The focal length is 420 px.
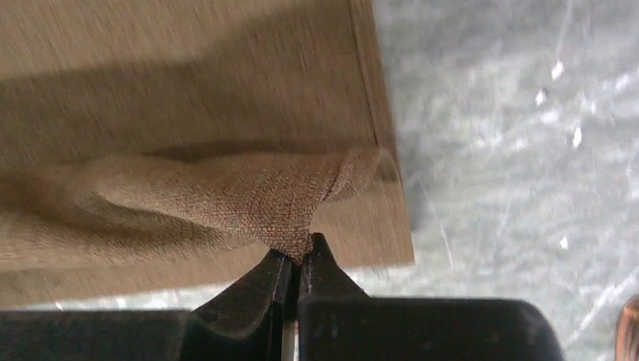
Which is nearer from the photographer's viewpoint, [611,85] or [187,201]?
[187,201]

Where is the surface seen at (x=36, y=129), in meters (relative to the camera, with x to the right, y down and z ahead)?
(-0.160, -0.029, 0.234)

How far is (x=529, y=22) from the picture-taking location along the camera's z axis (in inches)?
7.61

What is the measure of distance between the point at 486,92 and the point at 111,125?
7.91 inches

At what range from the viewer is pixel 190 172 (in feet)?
0.62

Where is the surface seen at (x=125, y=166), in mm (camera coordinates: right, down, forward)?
(-98, -7, 210)

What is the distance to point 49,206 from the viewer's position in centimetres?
22.3

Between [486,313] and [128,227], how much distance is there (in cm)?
21.9

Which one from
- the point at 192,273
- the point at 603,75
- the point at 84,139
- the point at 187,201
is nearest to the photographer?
the point at 187,201

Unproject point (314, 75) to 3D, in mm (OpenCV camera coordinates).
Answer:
(-3, -53, 211)

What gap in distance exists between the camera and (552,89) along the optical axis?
0.21 metres

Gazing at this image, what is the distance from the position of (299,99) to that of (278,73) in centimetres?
1.7

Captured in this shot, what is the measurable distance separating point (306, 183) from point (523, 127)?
130 millimetres

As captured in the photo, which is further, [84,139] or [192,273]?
[192,273]

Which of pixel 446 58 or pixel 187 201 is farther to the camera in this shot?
pixel 446 58

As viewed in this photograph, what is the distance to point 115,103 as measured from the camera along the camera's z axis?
0.22 m

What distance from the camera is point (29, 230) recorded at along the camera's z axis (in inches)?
8.53

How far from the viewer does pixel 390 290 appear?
0.27 m

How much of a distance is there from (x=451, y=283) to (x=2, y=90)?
28.4 centimetres

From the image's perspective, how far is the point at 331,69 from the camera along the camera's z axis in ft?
0.69

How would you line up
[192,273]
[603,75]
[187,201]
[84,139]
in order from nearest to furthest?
1. [187,201]
2. [603,75]
3. [84,139]
4. [192,273]

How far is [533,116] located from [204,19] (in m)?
0.17

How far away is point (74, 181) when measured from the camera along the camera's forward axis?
222 mm
